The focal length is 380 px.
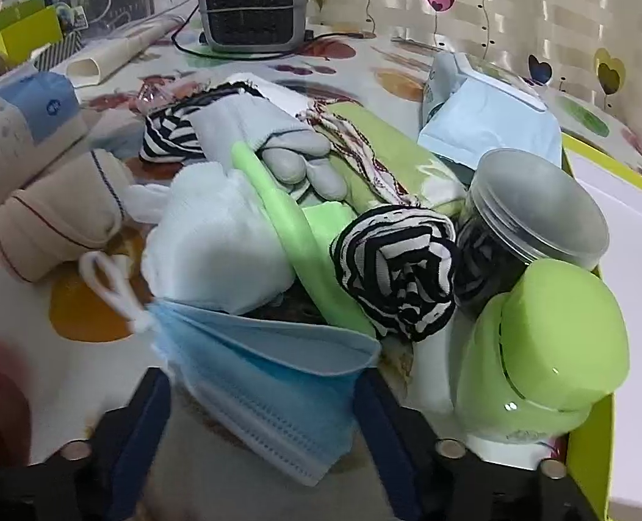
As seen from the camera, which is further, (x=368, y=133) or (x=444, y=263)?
(x=368, y=133)

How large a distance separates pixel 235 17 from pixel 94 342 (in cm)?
37.0

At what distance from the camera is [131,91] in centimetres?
31.5

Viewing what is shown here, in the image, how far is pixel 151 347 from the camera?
145 mm

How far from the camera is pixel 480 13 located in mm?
462

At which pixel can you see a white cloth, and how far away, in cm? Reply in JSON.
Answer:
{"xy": [213, 245], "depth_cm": 13.4}

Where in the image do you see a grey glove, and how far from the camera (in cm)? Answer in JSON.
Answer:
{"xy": [274, 141], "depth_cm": 18.2}

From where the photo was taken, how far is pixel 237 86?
0.243 m

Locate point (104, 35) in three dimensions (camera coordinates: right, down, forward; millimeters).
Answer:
(-374, -428, 513)

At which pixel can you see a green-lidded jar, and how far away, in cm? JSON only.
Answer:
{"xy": [548, 354], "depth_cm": 9.1}

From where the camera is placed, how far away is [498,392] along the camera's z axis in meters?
0.109

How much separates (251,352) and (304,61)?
1.176 ft

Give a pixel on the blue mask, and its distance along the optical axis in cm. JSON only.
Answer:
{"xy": [268, 379], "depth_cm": 11.5}

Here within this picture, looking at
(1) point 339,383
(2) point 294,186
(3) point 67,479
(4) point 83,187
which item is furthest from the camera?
(2) point 294,186

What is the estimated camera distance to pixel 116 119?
277 millimetres

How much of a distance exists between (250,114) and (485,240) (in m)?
0.130

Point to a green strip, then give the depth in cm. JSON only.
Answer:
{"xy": [292, 239], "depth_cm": 15.6}

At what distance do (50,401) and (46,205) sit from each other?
0.091 metres

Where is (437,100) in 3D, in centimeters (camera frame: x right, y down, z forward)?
(8.9, -11.7, 25.1)

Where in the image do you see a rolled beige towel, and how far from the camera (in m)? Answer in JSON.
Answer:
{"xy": [60, 233], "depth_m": 0.144}

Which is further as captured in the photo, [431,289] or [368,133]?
[368,133]

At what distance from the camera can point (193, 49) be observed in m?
0.407

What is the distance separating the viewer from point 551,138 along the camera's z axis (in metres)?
0.198
